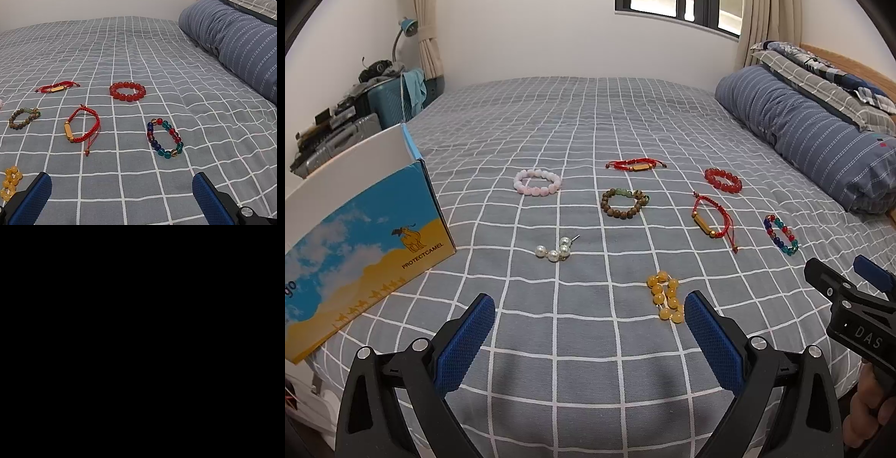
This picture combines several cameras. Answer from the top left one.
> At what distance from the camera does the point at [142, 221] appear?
6.2 inches
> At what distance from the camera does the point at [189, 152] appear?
9.8 inches
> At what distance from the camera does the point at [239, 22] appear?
19.2 inches
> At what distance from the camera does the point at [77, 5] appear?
39.5 inches
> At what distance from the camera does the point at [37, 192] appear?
3.1 inches
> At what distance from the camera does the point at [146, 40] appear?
32.2 inches
